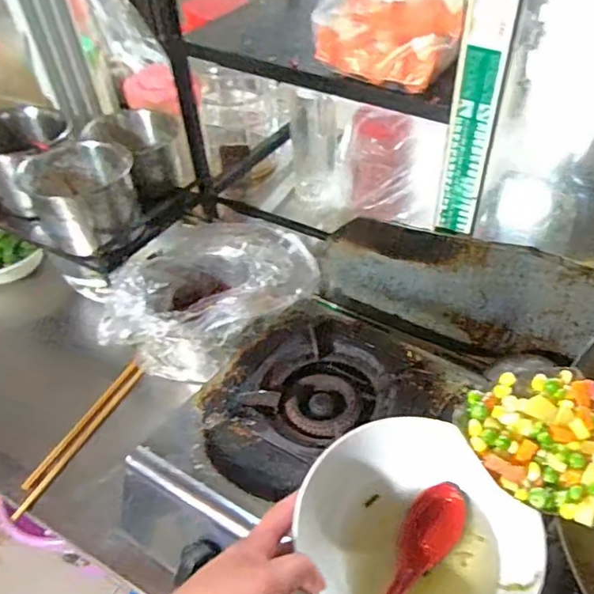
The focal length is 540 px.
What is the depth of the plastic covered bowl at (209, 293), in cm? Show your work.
Opposite edges: (139, 367), (297, 237)
True size ≈ 29.2 cm
Size in the image = sqrt((297 - 139)^2 + (367 - 237)^2) = 205 px
Distance from the camera = focal length * true size / size in the image = 540 * 29.2 / 205 = 76.9 cm
